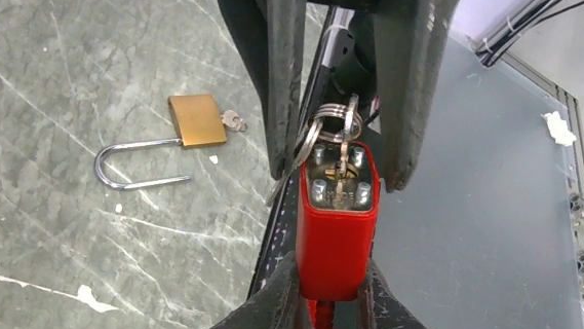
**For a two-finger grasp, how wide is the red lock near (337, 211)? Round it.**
The red lock near (337, 211) measures 2 cm across.

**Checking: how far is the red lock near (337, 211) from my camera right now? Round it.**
The red lock near (337, 211) lies at roughly 10 cm from the camera.

